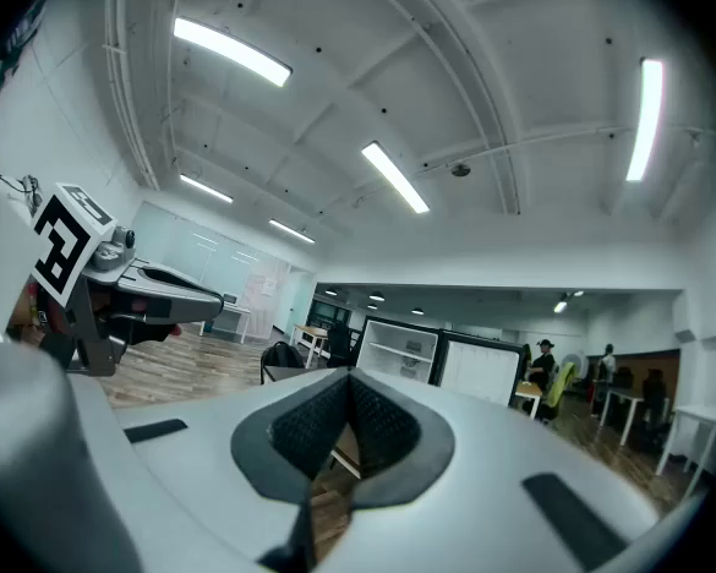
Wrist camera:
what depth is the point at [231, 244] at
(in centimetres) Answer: approx. 390.2 centimetres
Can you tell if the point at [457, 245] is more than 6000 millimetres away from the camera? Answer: no
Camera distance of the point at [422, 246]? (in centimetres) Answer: approx. 343.9 centimetres
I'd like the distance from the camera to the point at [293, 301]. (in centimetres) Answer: approx. 542.0 centimetres
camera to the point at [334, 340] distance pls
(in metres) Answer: approx. 2.834 metres
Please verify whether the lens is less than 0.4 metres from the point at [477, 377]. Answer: no
